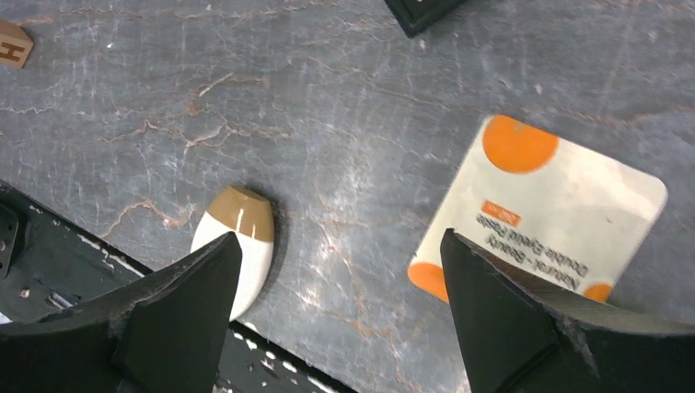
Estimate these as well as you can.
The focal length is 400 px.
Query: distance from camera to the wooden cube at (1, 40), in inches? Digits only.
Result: 13.7
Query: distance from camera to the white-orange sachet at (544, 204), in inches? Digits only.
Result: 8.7
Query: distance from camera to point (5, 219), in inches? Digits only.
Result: 14.7
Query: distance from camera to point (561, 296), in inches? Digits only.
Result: 3.4
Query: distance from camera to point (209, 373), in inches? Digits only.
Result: 4.4
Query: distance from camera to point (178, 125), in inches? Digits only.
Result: 12.3
